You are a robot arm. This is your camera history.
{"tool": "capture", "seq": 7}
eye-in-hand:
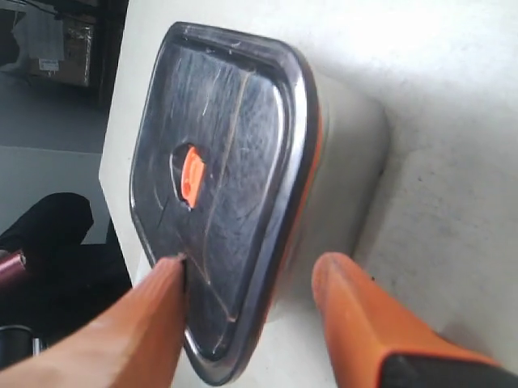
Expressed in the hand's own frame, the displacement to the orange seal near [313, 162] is 2.1 cm to the right, 2.7 cm up and 3.4 cm forward.
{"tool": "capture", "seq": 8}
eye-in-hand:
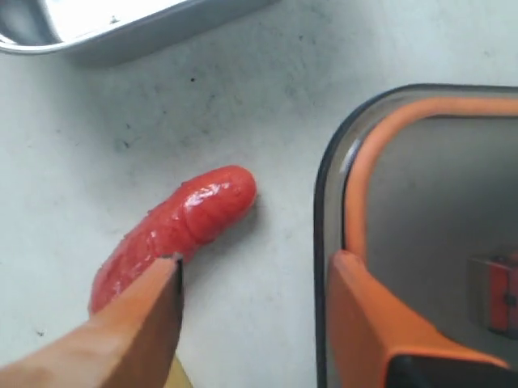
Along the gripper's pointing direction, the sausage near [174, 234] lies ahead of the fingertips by 4.5 cm.
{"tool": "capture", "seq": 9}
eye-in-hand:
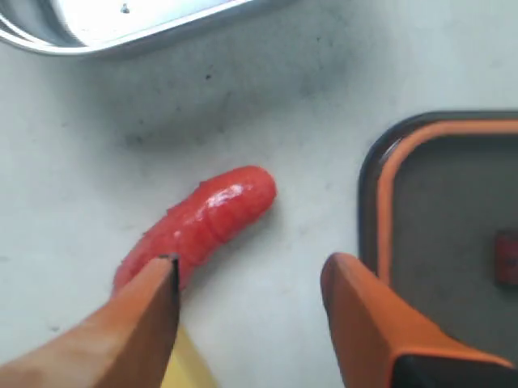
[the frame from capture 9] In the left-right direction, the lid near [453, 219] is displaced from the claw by 10.1 cm to the right.
